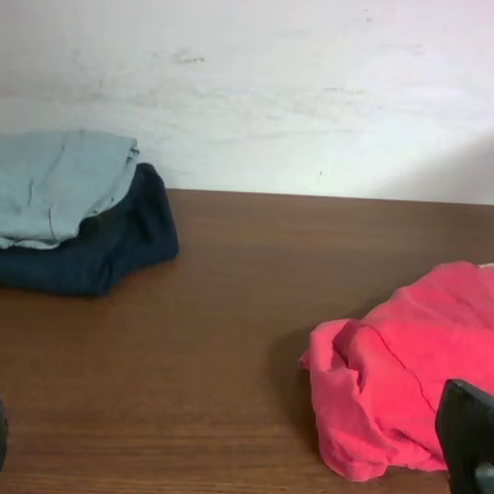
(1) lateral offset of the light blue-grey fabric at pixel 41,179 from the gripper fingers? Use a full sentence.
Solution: Lining my fingers up with the light blue-grey fabric at pixel 41,179 takes a sideways move of 17.9 centimetres to the left.
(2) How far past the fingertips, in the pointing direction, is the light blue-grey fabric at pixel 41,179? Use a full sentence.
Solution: Only counting the approach direction, the light blue-grey fabric at pixel 41,179 is forward of the fingertip plane by 34.9 centimetres.
